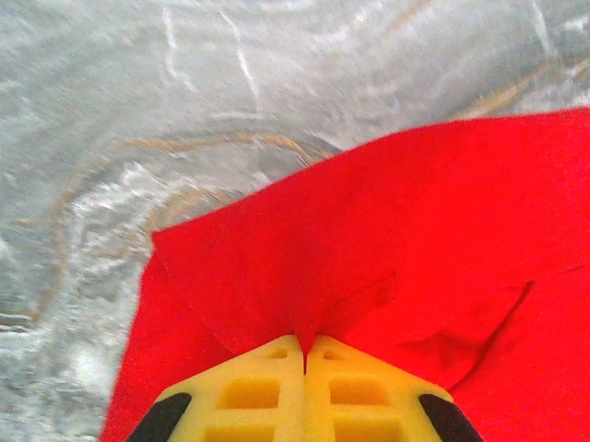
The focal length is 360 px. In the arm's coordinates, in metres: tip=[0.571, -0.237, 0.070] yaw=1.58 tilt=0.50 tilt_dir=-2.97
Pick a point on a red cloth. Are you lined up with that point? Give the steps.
Red cloth: at (430, 248)
Where the gripper would land: (314, 322)
Error right in the picture ≈ 0.040 m
Error up in the picture ≈ 0.027 m
Picture right, in the arm's axes = (cos(yaw), sin(yaw)) = (cos(1.58), sin(1.58)) = (-0.009, 1.000)
Picture up, in the arm's axes = (-sin(yaw), cos(yaw)) = (-1.000, -0.009)
Move = error right × picture right + error up × picture up = 0.040 × (-0.009, 1.000) + 0.027 × (-1.000, -0.009) = (-0.027, 0.040) m
New position = tip + move = (0.571, -0.237) + (-0.027, 0.040) = (0.544, -0.197) m
Length of the move = √((-0.027)² + 0.040²) = 0.048 m
Lined up (within 0.02 m)? 0.048 ≥ 0.02, so no
